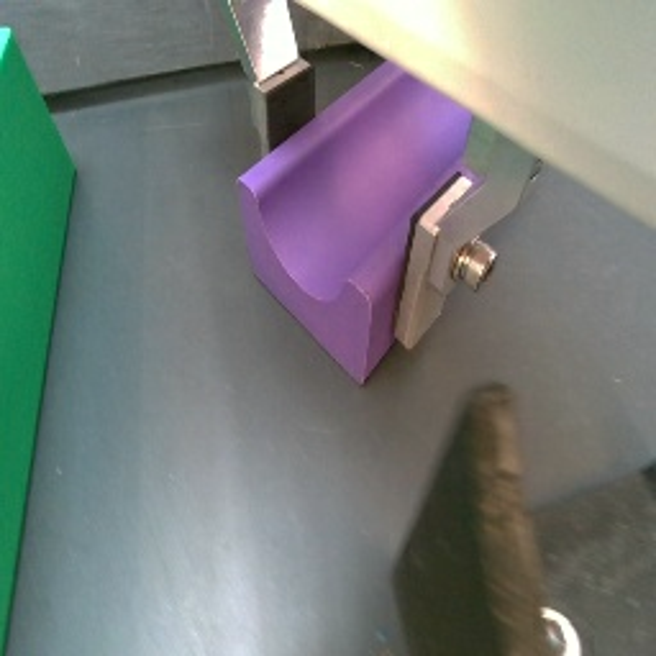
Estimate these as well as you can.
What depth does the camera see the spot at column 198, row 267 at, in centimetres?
Roughly 16.4cm from the viewpoint.
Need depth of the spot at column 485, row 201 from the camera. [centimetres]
10.4cm or so.
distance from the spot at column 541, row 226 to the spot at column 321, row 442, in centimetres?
I get 12.0cm.
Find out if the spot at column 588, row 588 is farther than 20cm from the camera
No.
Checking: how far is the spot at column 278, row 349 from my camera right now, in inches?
I'd estimate 5.7in.
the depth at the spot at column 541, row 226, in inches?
The depth is 6.8in.
